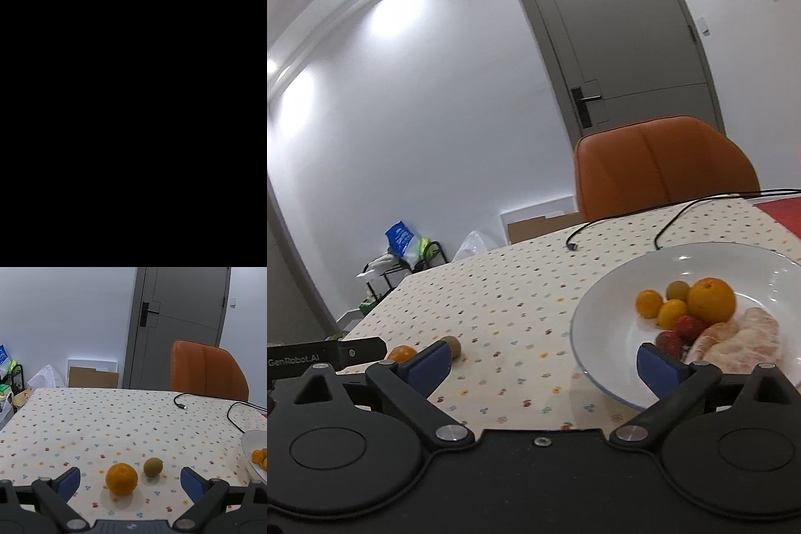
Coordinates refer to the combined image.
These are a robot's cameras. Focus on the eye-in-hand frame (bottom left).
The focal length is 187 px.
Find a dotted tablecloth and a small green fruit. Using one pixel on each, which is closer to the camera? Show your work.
Dotted tablecloth: at (108, 418), depth: about 37.1 cm
Small green fruit: at (153, 466), depth: about 24.5 cm
Comparison: 24.5 < 37.1
Answer: small green fruit
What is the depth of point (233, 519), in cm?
5.7
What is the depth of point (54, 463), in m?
0.249
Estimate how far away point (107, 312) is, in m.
1.377
